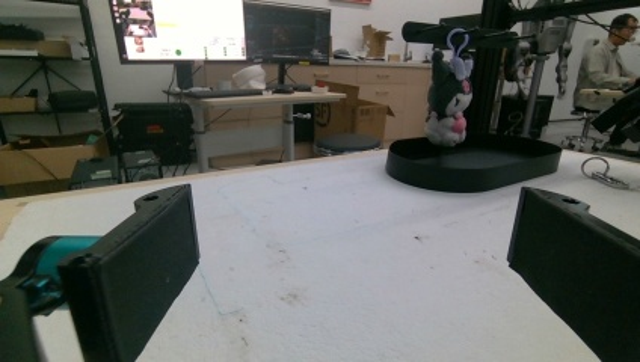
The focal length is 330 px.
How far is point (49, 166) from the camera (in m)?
1.757
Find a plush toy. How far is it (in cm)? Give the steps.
Pixel: (450, 92)
Endpoints: (432, 85), (471, 89)
Size in pixels = √((471 − 432)² + (89 − 85)²) = 39 px
Actual size ≈ 5.6 cm
Depth = focal length × actual size ÷ size in pixels = 330 × 5.6 ÷ 39 = 47.4 cm
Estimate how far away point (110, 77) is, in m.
2.040
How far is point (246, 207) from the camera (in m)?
0.376
